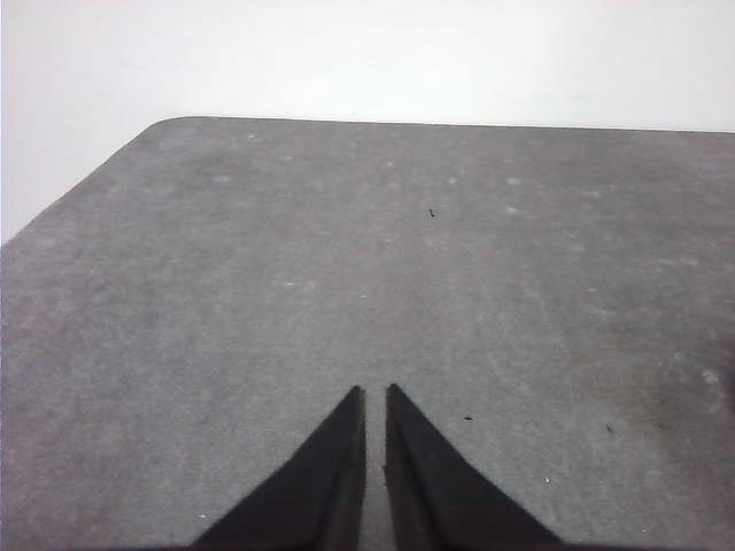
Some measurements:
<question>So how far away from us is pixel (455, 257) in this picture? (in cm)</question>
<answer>41.6</answer>
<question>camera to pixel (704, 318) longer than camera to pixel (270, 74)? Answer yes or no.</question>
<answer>no</answer>
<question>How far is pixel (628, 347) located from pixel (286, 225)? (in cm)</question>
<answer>28.3</answer>
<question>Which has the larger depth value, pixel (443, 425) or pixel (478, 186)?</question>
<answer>pixel (478, 186)</answer>
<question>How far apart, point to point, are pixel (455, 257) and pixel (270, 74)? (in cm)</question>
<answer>40.6</answer>
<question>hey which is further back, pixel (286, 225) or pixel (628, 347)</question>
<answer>pixel (286, 225)</answer>
